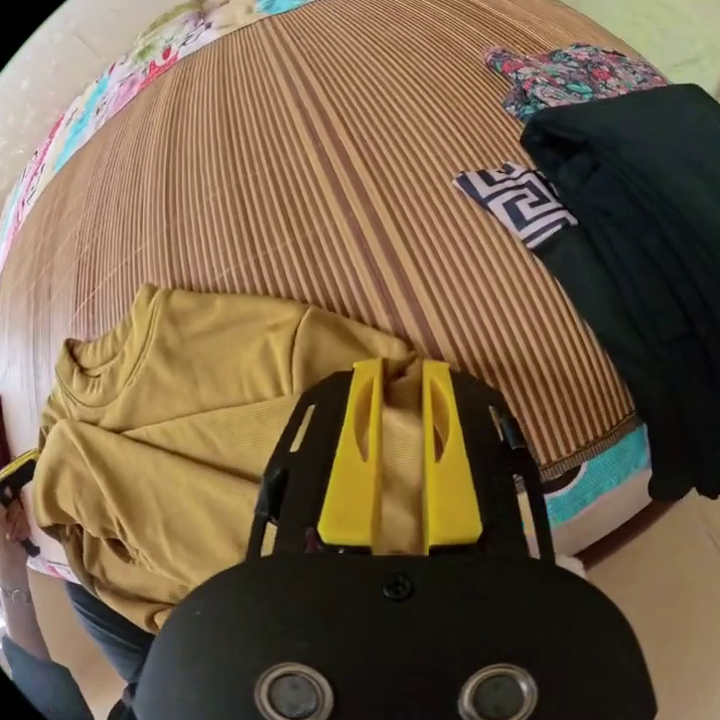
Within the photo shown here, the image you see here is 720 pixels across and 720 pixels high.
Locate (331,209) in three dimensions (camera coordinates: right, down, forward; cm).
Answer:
(-2.9, -13.7, 23.6)

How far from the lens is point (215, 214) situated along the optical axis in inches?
10.25

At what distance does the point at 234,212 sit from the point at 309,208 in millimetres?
83

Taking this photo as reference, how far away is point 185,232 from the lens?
0.269 m

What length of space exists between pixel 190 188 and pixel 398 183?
0.843 ft

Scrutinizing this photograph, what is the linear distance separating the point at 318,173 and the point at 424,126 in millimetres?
126

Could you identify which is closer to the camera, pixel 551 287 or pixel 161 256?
pixel 551 287

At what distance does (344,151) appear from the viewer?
249 mm

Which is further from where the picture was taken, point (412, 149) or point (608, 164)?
point (412, 149)

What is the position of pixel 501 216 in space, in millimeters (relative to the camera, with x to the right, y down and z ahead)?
(117, -125, 202)

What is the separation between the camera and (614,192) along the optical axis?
0.142 meters

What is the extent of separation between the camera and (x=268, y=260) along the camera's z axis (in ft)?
0.774

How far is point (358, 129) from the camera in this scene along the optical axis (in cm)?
24.9

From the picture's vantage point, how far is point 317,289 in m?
0.227

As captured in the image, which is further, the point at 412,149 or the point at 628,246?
the point at 412,149

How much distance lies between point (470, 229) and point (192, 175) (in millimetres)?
344

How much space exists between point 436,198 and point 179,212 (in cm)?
29.6

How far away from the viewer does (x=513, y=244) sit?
0.205 meters

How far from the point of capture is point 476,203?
0.216 metres

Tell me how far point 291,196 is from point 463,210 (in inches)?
6.42

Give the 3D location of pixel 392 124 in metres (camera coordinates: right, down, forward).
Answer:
(0.027, -0.258, 0.243)
